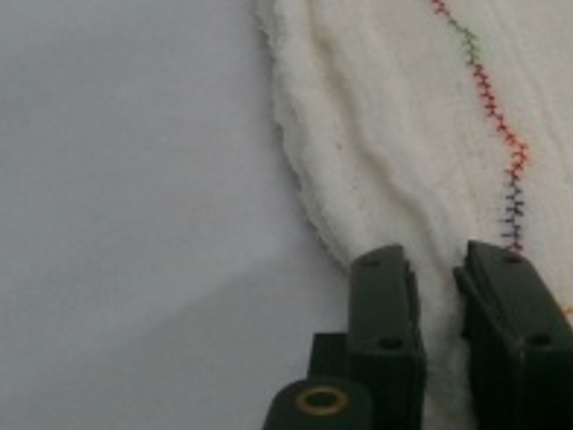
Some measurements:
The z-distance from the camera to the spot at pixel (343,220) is 9.6 cm.
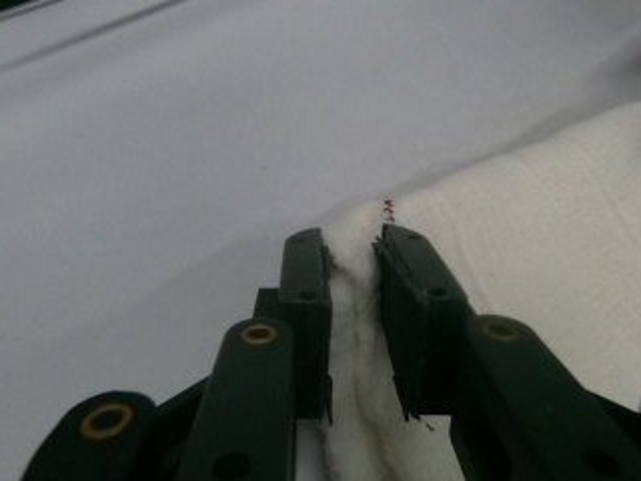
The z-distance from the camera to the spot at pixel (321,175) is 13.2 cm.
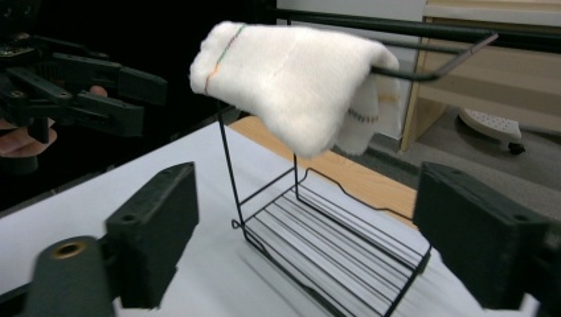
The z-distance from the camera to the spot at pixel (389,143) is 163.1 cm.
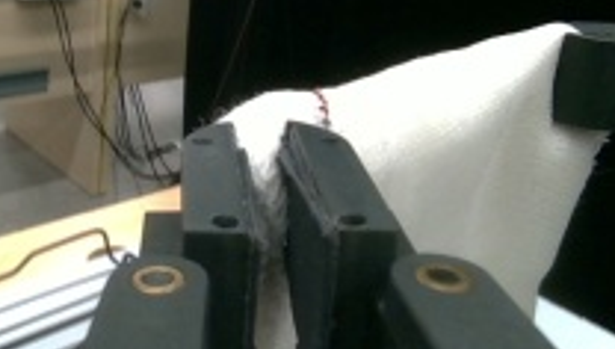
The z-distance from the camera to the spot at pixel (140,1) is 166.3 cm.
